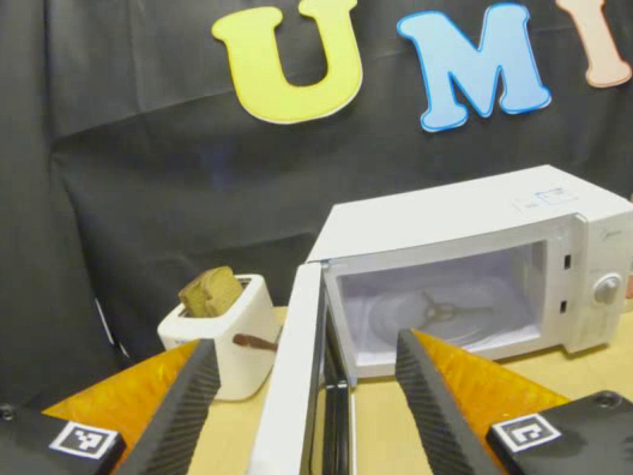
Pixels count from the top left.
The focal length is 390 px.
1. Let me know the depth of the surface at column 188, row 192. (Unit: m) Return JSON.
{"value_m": 0.838}
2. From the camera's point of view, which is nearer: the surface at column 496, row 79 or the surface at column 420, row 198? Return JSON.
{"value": "surface at column 420, row 198"}
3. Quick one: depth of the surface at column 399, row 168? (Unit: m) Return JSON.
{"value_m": 0.849}
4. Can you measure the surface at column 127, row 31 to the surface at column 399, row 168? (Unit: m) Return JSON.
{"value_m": 0.788}
